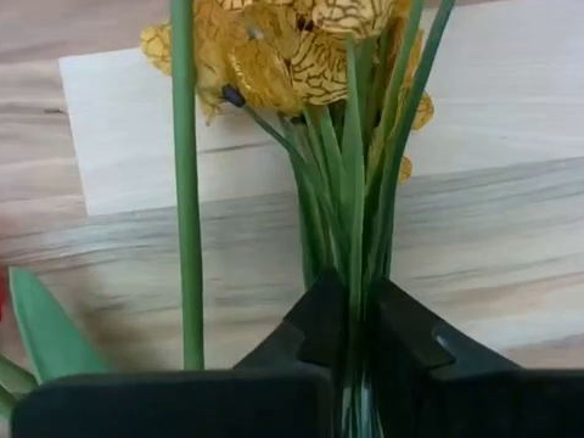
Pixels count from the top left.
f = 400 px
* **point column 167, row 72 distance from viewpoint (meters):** 0.101
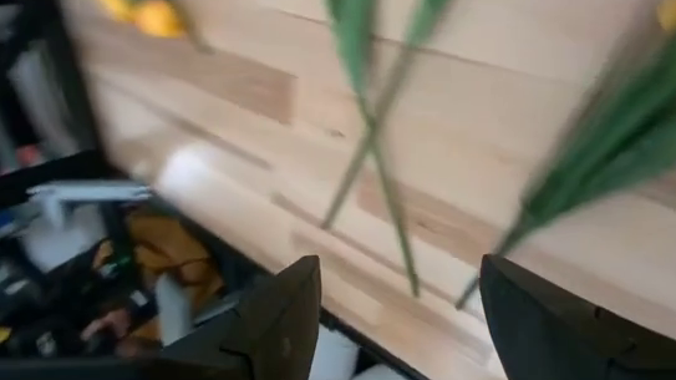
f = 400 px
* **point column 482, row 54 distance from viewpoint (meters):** 0.214
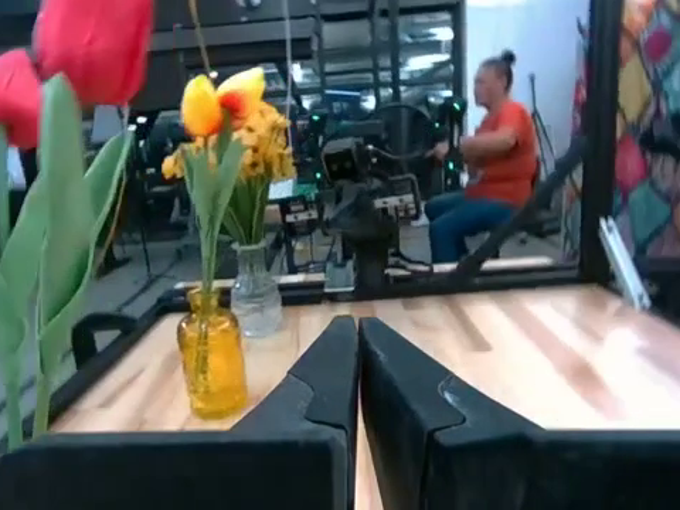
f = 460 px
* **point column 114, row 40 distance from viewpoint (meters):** 0.129
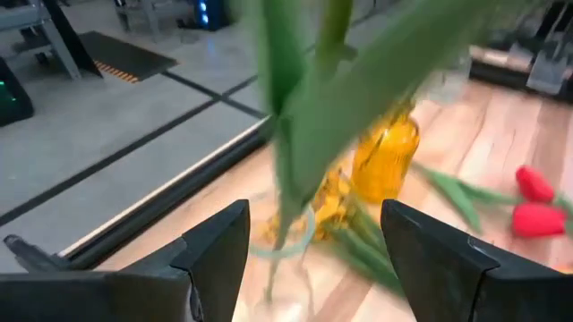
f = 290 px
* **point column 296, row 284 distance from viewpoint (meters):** 0.280
